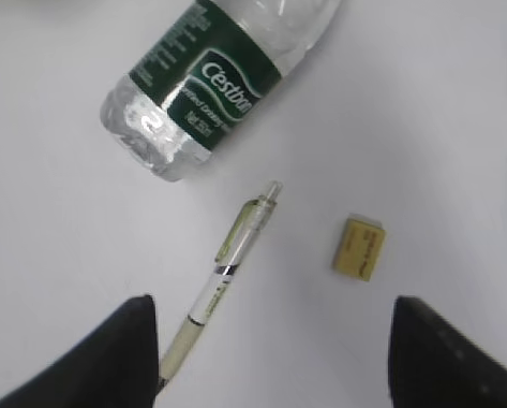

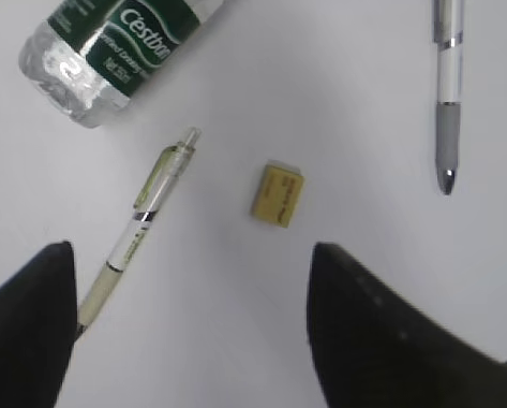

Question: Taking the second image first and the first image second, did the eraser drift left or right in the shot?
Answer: Right.

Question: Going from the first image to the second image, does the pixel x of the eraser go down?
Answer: Yes.

